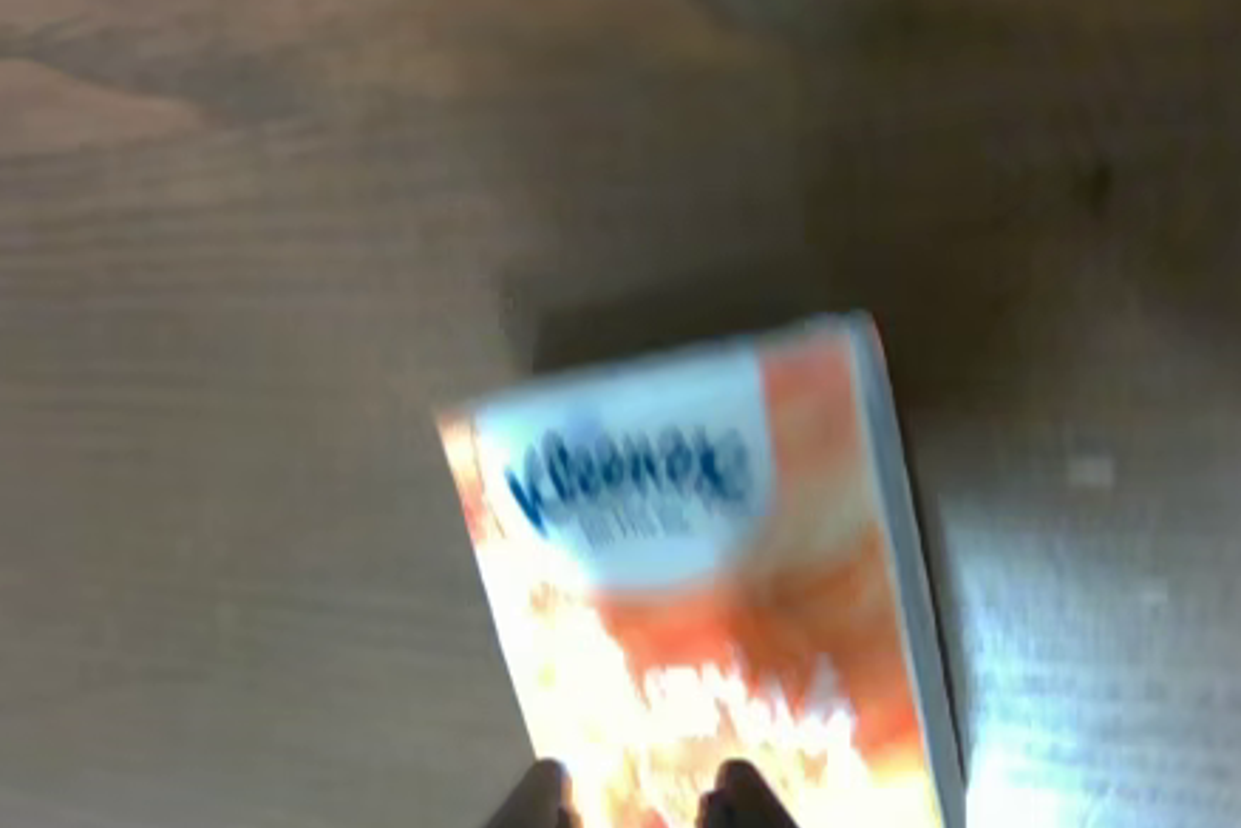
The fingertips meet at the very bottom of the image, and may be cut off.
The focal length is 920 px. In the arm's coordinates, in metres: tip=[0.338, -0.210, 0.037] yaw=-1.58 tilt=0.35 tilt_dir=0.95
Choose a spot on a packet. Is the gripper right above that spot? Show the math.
Packet: at (684, 480)
Going straight down, the gripper lands at: (665, 725)
Offset right in the picture ≈ 0.002 m
Offset up in the picture ≈ 0.031 m
Picture right, in the arm's axes = (cos(yaw), sin(yaw)) = (cos(-1.58), sin(-1.58)) = (-0.009, -1.000)
Picture up, in the arm's axes = (-sin(yaw), cos(yaw)) = (1.000, -0.009)
Move = offset right · picture right + offset up · picture up = 0.002 · (-0.009, -1.000) + 0.031 · (1.000, -0.009) = (0.031, -0.002) m
New position = tip + move = (0.338, -0.210) + (0.031, -0.002) = (0.369, -0.212) m
Distance to move = √(0.031² + (-0.002)²) = 0.031 m
Lined up (within 0.02 m)? 0.031 ≥ 0.02, so no
